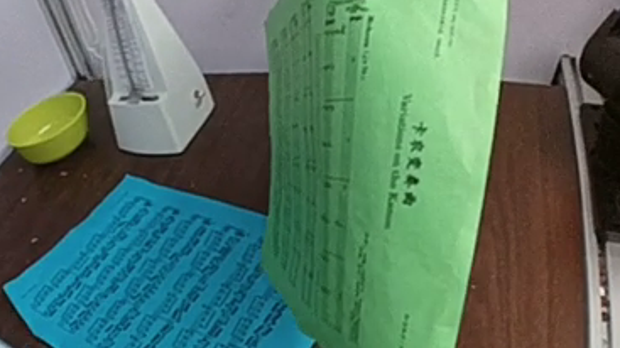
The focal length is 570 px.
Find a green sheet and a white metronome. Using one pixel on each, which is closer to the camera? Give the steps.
Green sheet: pixel (386, 80), depth: about 23.3 cm
White metronome: pixel (159, 100), depth: about 60.3 cm
Compare the depths: 23.3 < 60.3
Closer: green sheet
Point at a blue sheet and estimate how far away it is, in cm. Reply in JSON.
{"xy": [156, 298], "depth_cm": 49.9}
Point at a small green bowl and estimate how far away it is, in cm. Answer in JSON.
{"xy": [63, 112], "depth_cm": 72.4}
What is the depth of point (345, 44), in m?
0.249
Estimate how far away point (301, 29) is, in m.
0.287
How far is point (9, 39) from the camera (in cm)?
75.6
